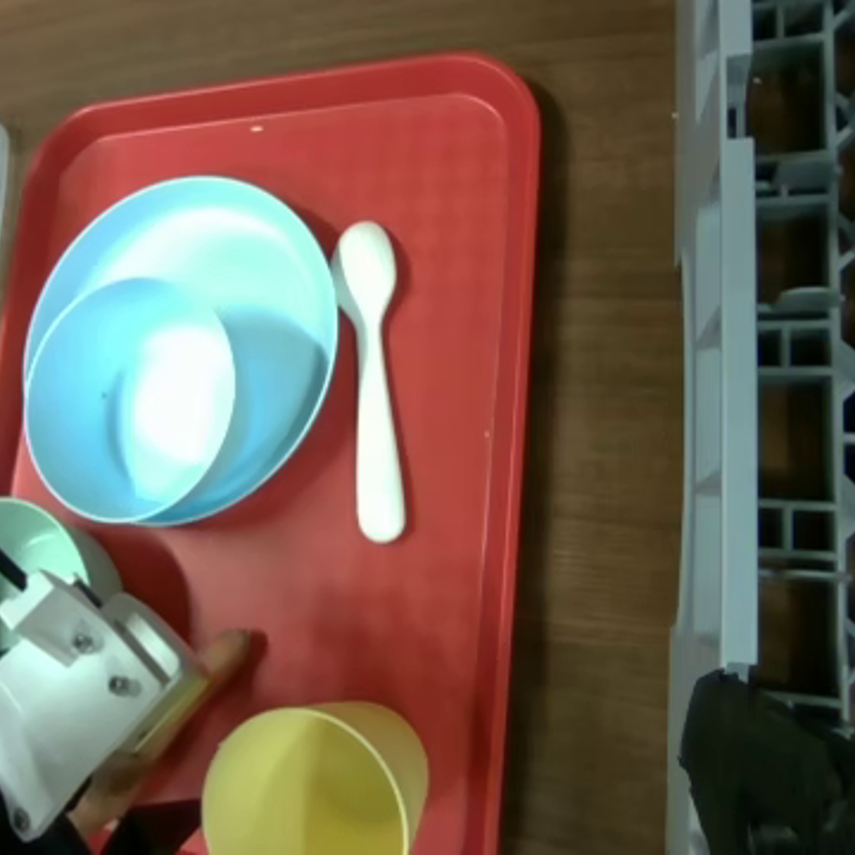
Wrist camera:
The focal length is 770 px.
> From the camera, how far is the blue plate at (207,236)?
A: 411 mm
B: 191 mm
A
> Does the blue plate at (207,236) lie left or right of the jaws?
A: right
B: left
B
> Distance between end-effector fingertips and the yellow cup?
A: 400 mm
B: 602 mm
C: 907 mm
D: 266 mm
D
